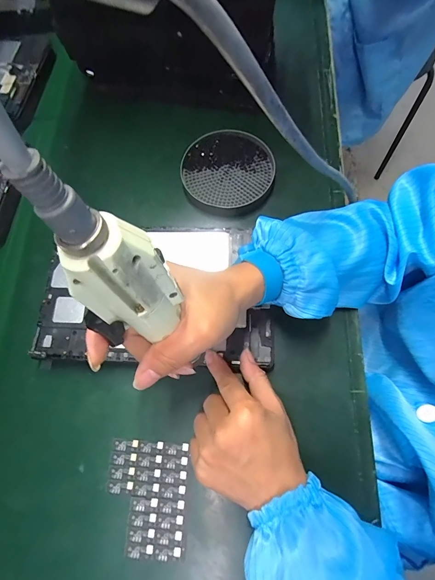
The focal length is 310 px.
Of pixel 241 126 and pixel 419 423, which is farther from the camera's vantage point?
pixel 241 126

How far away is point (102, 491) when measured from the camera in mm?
294

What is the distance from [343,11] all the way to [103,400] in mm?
797

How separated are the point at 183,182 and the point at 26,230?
7.86 inches

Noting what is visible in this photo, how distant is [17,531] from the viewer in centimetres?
28.6

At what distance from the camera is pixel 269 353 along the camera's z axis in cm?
30.3

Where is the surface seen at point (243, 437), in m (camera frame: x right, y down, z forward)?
(0.019, 0.111, 0.236)

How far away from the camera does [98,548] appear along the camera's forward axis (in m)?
0.277

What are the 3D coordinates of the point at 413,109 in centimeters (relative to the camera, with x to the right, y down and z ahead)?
(52.7, -48.6, 84.0)

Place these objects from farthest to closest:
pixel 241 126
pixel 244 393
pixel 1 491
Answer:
pixel 241 126 > pixel 1 491 > pixel 244 393

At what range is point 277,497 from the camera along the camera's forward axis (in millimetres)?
234

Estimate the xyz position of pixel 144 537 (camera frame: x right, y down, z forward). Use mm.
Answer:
(-66, 223, 280)

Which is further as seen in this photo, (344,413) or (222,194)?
(222,194)

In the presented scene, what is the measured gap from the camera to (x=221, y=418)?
0.251 metres

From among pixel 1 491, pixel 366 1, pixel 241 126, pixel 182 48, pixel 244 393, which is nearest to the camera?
pixel 244 393

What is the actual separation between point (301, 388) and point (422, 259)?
0.166 m

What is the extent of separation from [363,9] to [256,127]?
0.396 metres

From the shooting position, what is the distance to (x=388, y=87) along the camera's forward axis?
69.3 cm

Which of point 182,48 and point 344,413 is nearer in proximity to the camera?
point 344,413

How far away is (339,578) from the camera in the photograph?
0.660ft

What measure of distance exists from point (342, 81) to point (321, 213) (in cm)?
58.9

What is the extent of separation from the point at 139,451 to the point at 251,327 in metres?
0.162

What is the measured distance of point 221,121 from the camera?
1.367 feet
